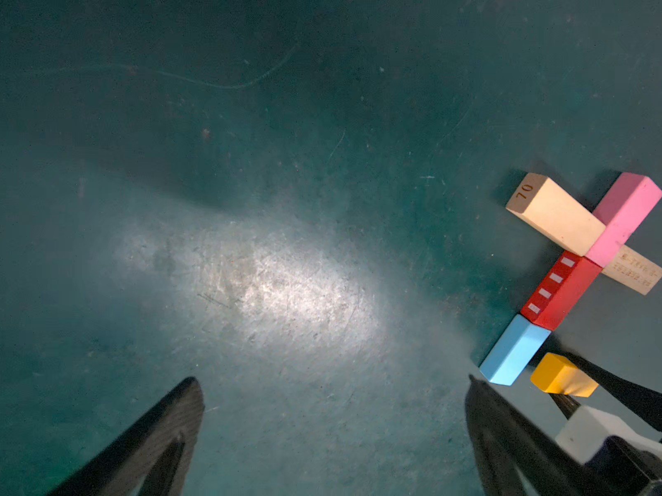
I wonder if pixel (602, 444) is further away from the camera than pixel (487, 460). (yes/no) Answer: Yes
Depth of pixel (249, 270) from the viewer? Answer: In camera coordinates, pixel (249, 270) has a depth of 0.153 metres.
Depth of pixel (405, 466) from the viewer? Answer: In camera coordinates, pixel (405, 466) has a depth of 0.269 metres.
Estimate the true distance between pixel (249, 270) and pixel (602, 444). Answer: Pixel (249, 270) and pixel (602, 444) sit about 0.219 metres from each other.
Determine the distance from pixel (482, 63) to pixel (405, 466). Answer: The distance of pixel (482, 63) from pixel (405, 466) is about 0.312 metres.
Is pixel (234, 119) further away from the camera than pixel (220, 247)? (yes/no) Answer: No
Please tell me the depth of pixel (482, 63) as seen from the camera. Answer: The distance from the camera to pixel (482, 63) comes out to 0.138 metres.
